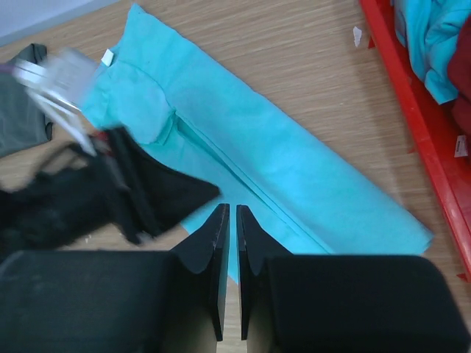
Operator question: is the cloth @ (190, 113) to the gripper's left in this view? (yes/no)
yes
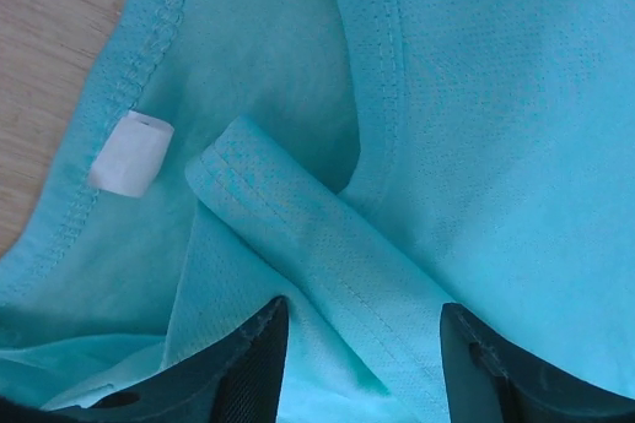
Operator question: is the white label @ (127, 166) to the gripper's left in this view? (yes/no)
yes
